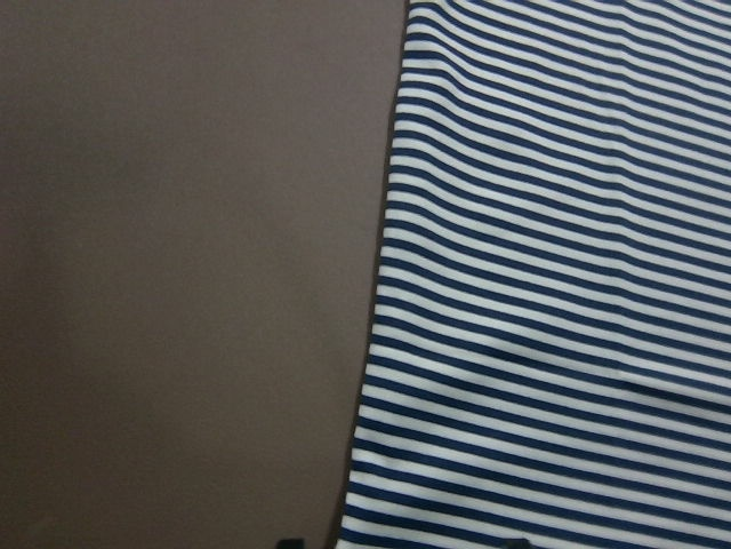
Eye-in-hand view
range to the spot at (513,386) (cm): 18
the spot at (334,214) to the spot at (205,359) straight line (cm): 6
the spot at (2,246) depth from viewpoint (cm): 16
